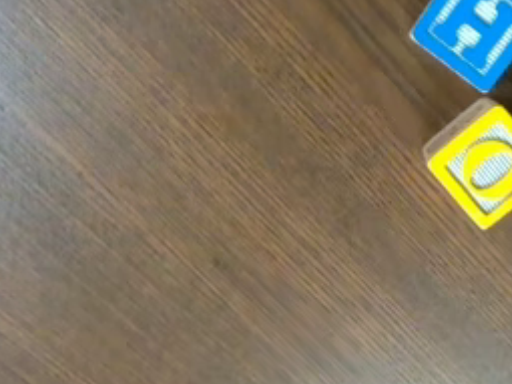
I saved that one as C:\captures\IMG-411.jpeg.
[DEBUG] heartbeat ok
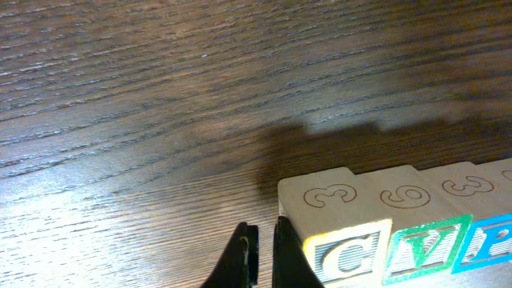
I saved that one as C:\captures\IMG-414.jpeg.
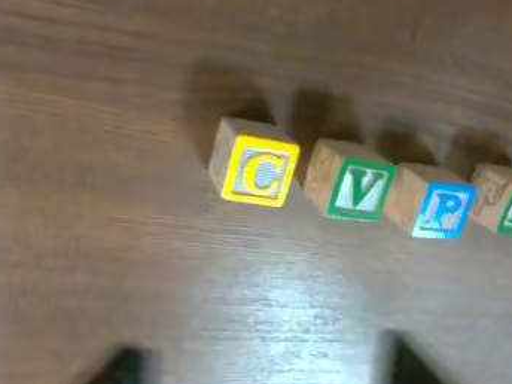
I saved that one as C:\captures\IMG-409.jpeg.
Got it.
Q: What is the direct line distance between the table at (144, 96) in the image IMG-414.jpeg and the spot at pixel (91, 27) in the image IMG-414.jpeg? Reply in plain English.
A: Somewhere around 22 millimeters.
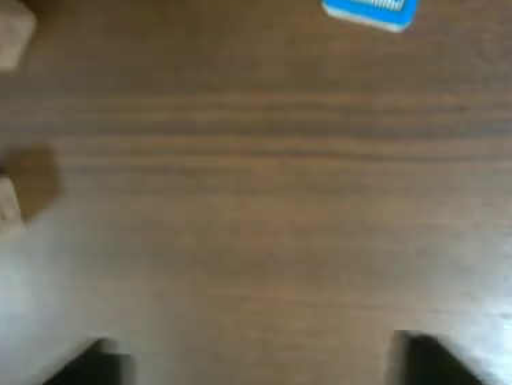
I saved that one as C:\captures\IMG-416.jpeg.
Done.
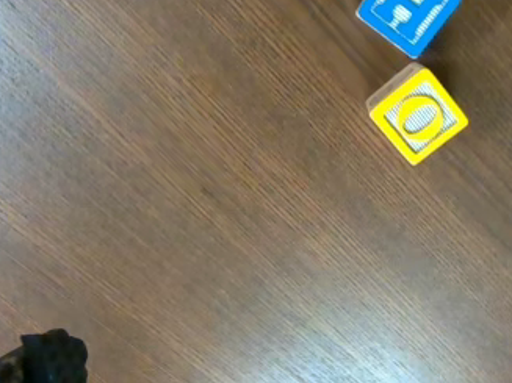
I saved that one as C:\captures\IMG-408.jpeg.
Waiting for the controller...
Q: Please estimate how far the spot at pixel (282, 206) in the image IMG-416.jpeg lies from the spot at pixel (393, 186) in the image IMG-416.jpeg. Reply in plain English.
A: It's about 51 millimeters.
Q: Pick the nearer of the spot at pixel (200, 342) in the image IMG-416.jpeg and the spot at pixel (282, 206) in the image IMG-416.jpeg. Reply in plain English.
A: I'd say the spot at pixel (282, 206) in the image IMG-416.jpeg.
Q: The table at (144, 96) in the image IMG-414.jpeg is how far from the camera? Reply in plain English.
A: Depth: 80 millimeters.
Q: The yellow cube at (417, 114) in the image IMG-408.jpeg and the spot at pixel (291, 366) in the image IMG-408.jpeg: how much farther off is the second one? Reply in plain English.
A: 86 millimeters, approximately.
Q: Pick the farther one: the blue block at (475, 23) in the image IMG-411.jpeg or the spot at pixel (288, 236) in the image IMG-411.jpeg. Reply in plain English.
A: Probably the spot at pixel (288, 236) in the image IMG-411.jpeg.
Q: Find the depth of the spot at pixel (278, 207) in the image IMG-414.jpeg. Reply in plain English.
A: Approximately 110 millimeters.
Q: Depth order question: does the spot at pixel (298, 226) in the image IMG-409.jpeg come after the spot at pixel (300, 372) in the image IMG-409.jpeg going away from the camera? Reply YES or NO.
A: NO.
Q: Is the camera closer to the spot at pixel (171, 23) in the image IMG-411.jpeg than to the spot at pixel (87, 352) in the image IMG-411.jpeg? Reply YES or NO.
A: YES.
